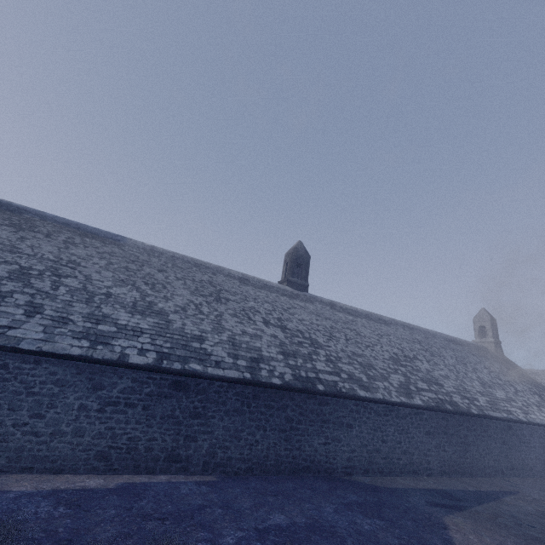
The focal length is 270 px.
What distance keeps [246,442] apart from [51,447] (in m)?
5.43

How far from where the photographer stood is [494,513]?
9094 millimetres

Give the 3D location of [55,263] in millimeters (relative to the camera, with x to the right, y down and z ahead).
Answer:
(-8500, -351, 10688)

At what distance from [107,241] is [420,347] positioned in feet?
69.8

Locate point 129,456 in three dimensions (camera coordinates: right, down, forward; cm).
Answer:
(-404, 522, 772)

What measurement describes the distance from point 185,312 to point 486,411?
17.1 m

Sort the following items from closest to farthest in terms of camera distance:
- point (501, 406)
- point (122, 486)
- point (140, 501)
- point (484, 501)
point (140, 501) < point (122, 486) < point (484, 501) < point (501, 406)

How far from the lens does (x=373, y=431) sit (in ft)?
37.8

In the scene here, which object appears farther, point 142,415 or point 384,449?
point 384,449

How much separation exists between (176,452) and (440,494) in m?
9.75

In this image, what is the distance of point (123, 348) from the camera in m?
8.52

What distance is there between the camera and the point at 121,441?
7.72m

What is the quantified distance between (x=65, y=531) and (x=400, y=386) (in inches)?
528

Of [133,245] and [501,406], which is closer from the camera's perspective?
[133,245]

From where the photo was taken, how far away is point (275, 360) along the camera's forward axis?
11.2 m

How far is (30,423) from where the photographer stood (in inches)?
276

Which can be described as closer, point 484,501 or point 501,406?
point 484,501

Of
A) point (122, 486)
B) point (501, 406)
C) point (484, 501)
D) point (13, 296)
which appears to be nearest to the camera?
point (122, 486)

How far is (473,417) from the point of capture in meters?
14.5

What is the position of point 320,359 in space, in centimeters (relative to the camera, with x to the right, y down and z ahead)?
(224, 406, 1268)

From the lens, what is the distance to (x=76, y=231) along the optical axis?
44.8ft

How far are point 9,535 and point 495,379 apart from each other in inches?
1041

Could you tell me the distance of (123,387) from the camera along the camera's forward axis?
806 cm
